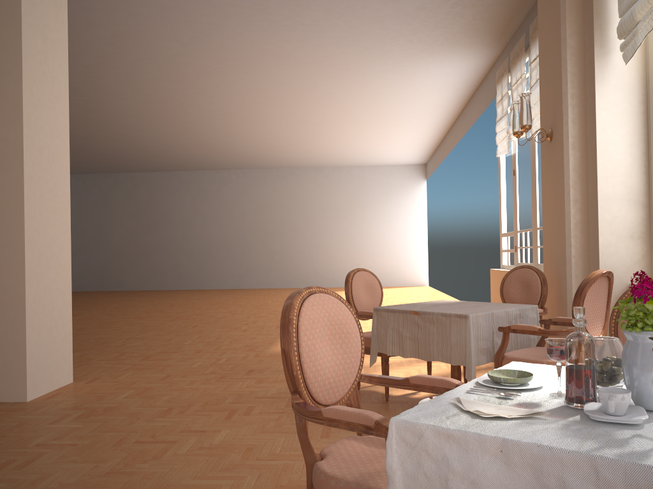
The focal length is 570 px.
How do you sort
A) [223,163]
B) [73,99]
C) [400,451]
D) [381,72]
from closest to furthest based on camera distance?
1. [400,451]
2. [381,72]
3. [73,99]
4. [223,163]

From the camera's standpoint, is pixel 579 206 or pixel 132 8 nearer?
pixel 579 206

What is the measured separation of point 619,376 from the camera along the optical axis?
132 centimetres

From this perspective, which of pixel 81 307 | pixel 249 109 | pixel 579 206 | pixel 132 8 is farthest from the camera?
pixel 81 307

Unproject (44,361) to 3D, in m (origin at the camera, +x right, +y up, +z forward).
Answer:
(-2.19, -0.86, 4.39)

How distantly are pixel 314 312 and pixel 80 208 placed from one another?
1943 centimetres

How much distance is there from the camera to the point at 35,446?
10.4 ft

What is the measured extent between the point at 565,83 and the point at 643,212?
1085 millimetres

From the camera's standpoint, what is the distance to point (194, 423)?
11.6 feet

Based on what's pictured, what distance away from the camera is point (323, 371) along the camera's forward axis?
177cm

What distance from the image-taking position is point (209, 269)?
62.2 feet

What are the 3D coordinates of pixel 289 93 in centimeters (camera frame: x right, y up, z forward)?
(-68, 287, 1027)

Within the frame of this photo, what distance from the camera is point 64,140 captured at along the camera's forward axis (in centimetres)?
474

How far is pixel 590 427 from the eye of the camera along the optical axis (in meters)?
1.13

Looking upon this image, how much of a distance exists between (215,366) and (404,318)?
2.43 metres

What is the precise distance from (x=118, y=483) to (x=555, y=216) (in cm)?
353

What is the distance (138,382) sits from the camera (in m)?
4.73

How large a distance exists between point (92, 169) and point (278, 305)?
983 centimetres

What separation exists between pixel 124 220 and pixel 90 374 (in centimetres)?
1498

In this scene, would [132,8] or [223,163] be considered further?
[223,163]

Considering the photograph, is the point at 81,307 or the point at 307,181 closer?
the point at 81,307

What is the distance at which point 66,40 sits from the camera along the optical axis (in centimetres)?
481

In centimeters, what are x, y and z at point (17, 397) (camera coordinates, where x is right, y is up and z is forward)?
(-227, -108, 416)
